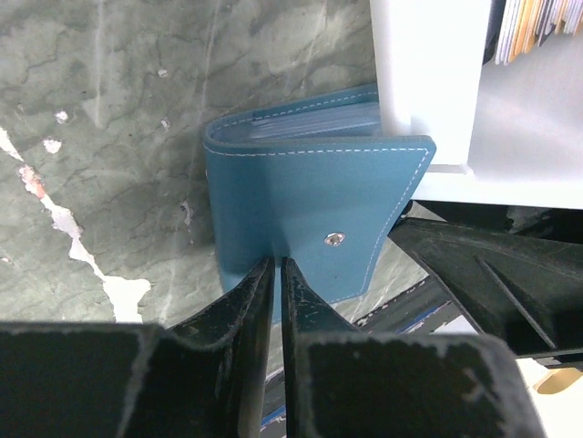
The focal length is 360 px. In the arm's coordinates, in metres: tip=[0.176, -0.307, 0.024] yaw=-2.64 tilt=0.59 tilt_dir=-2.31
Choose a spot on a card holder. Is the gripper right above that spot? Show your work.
Card holder: at (310, 205)
Spot straight below the gripper: (269, 238)
Gap right in the picture ≈ 0.005 m
Gap up in the picture ≈ 0.032 m
Picture right, in the arm's axes = (cos(yaw), sin(yaw)) = (cos(-2.64), sin(-2.64)) = (-0.877, -0.481)
Picture up, in the arm's axes = (-sin(yaw), cos(yaw)) = (0.481, -0.877)
Move = gap right · picture right + gap up · picture up = 0.005 · (-0.877, -0.481) + 0.032 · (0.481, -0.877) = (0.011, -0.030) m
Goal = tip + move = (0.176, -0.307) + (0.011, -0.030) = (0.187, -0.337) m
Distance to move = √(0.011² + (-0.030)²) = 0.032 m
Lined up (within 0.02 m)? 0.032 ≥ 0.02, so no
